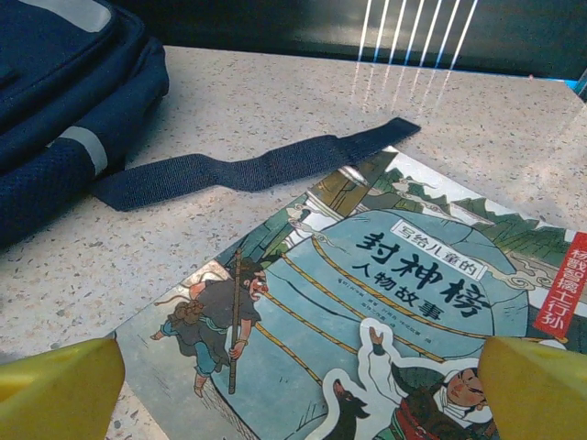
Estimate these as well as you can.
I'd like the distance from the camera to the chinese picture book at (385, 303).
0.190 meters
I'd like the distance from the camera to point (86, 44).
0.256 meters
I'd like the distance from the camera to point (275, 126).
0.300 meters
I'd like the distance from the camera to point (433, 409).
0.153 meters
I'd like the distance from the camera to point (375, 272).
0.204 meters
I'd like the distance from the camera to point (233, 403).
0.153 meters
